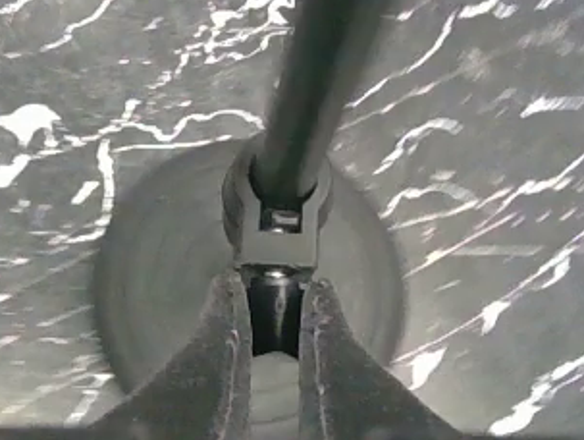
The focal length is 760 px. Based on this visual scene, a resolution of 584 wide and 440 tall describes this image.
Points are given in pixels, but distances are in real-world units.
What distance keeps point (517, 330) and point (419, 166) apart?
7.5 centimetres

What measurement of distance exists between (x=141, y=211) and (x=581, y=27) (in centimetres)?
20.6

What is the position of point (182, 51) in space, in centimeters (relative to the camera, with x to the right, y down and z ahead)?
(-4.4, -6.8, 30.4)

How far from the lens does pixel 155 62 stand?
301mm

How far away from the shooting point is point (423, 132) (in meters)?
0.310

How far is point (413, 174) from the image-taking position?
1.003 feet

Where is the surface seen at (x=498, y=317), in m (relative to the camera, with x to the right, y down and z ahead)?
(0.081, 0.038, 0.298)

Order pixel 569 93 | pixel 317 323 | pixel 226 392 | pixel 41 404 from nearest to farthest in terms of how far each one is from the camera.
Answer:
1. pixel 226 392
2. pixel 317 323
3. pixel 41 404
4. pixel 569 93

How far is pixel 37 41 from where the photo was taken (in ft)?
0.973

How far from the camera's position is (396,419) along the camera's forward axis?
0.272 feet

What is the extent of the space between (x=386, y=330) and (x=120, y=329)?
3.90 inches

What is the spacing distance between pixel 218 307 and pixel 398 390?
42 millimetres

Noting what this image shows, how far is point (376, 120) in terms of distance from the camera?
0.309 m

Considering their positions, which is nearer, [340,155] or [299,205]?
[299,205]

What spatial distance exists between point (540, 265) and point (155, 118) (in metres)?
0.165

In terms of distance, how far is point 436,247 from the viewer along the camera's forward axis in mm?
301

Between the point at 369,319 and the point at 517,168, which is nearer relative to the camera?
the point at 369,319

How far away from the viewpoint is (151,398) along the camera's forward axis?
8.8 cm

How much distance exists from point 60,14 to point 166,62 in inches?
1.84

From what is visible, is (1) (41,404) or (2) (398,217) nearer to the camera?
(1) (41,404)

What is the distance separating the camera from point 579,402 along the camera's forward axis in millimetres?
296

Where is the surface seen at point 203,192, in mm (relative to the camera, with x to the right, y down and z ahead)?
(-34, -11, 293)

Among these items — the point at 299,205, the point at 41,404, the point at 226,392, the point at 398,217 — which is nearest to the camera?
the point at 226,392
